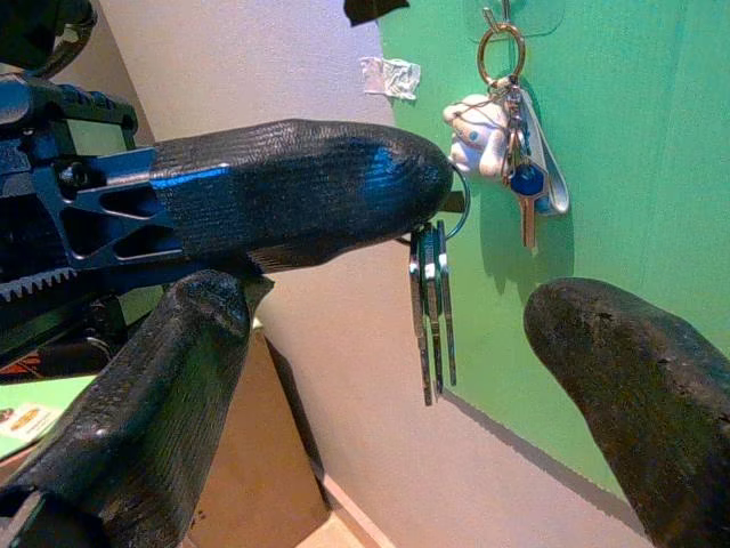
**Question:** Is the spot at <269, 514> farther from the camera than the spot at <608, 232>, or is it the other way around?
**Answer:** The spot at <269, 514>

**Question:** Quick one: the spot at <338, 435> nearer the lens than the spot at <386, 35>?
**Answer:** No

**Question:** How far is the spot at <694, 268> from me, looking through this camera?
**Answer:** Around 19.1 centimetres

